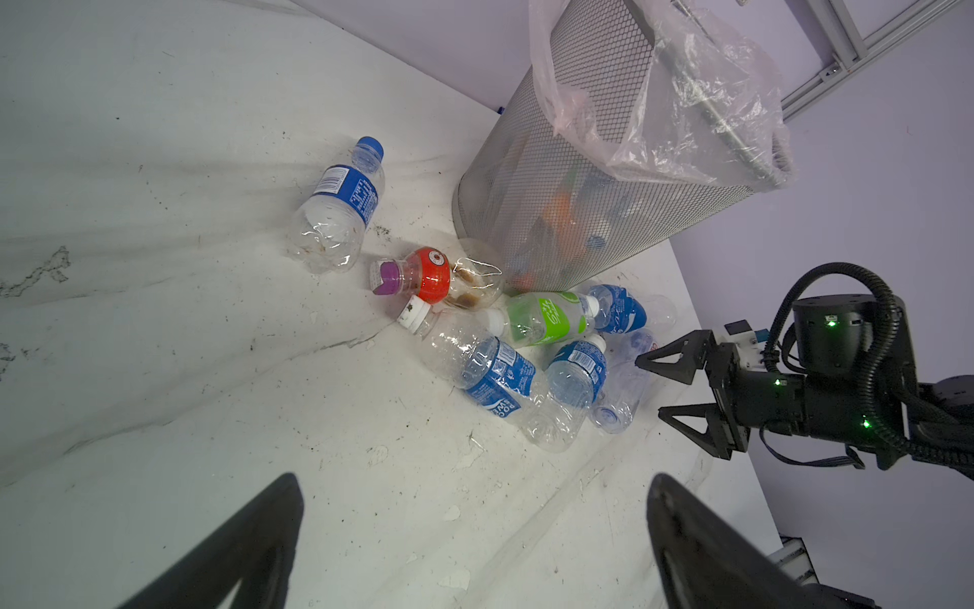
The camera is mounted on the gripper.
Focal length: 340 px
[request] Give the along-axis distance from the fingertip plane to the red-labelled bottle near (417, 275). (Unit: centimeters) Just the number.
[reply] 24.8
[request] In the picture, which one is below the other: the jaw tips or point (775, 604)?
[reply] point (775, 604)
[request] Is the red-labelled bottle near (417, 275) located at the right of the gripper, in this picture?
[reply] no
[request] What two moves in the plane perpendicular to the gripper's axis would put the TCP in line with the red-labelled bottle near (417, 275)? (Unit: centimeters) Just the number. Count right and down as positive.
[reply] [-5.5, 4.3]
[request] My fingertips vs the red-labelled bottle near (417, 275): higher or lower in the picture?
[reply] lower
